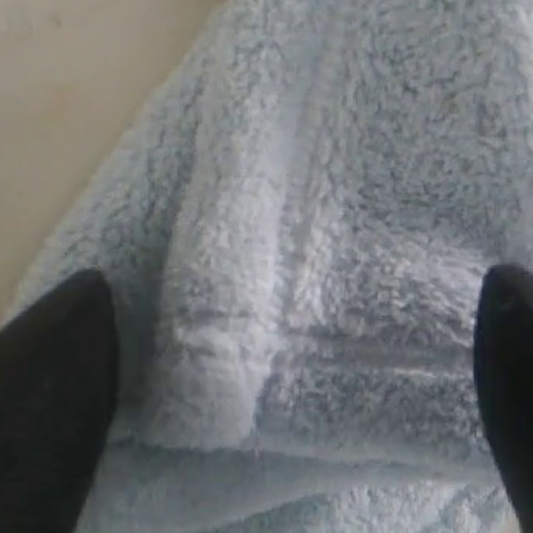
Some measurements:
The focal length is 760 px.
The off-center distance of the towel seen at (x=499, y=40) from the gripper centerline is 3 centimetres right.
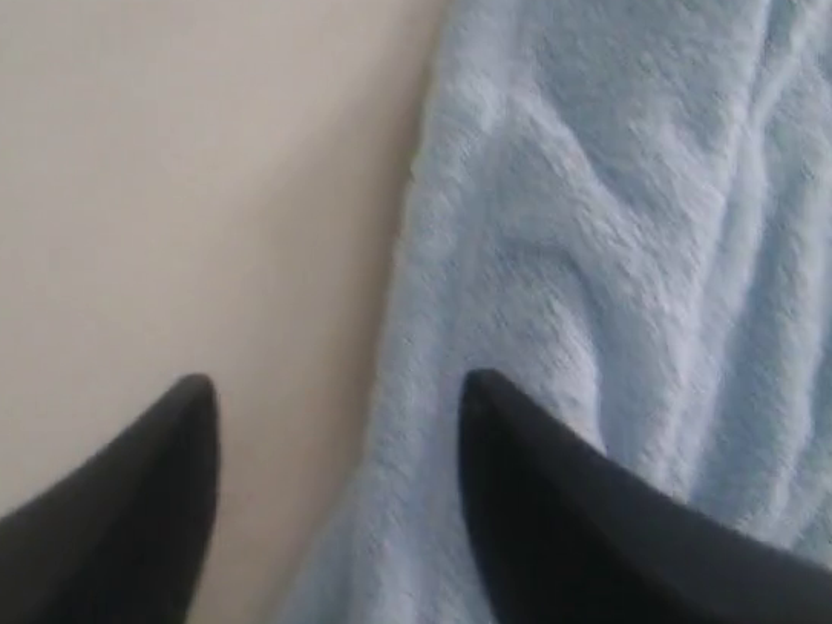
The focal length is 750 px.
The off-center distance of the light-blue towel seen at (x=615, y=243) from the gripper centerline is 7 centimetres right.
